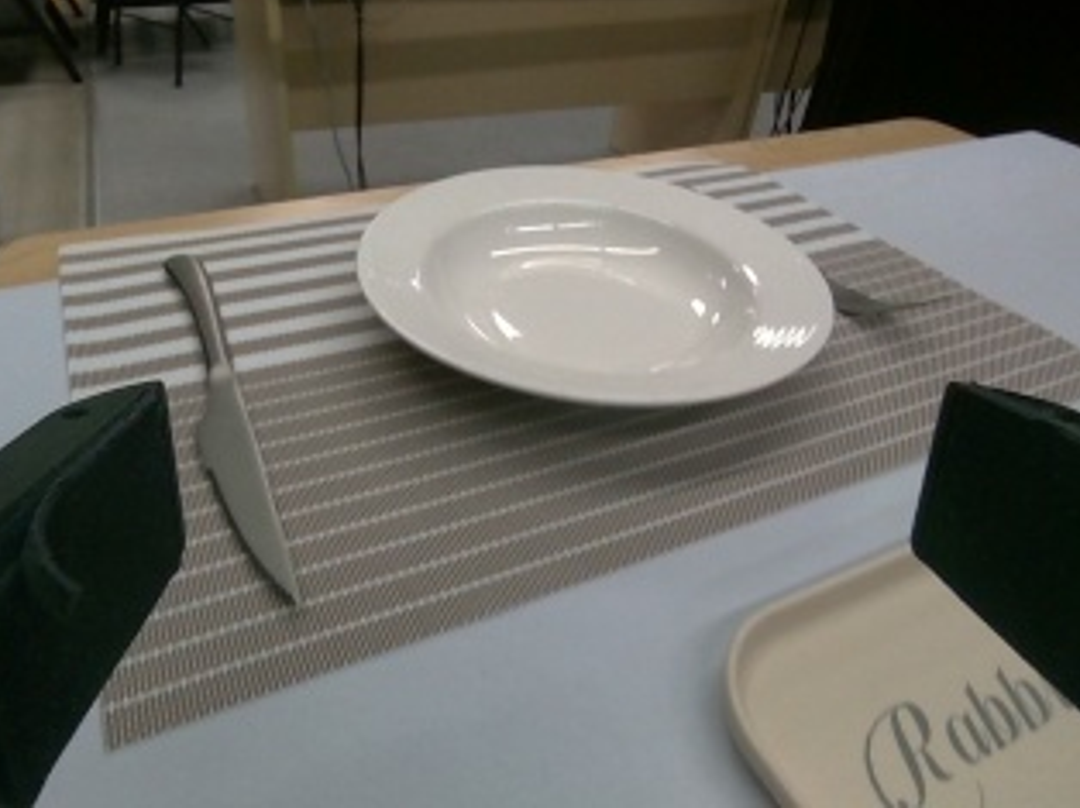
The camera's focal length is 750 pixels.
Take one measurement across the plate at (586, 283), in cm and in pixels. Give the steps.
Physical span ≈ 20.6 cm
Edge pixels: (358, 257), (829, 315)
Span in pixels = √((829 − 358)² + (315 − 257)²) = 475 px
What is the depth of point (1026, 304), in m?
0.40
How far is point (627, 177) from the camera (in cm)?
41.9
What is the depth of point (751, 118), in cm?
188.2
